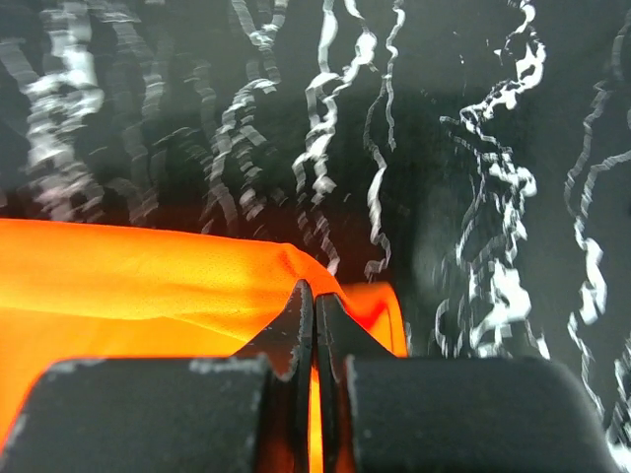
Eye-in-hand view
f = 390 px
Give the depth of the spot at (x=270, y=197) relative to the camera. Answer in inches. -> about 11.1 inches
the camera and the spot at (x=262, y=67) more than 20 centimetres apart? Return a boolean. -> true
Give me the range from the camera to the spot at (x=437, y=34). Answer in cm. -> about 25.1 centimetres
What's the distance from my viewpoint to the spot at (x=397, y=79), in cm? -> about 25.8 centimetres
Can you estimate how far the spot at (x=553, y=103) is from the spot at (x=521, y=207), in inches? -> about 2.7 inches
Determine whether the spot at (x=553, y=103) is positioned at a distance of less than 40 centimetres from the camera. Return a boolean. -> true
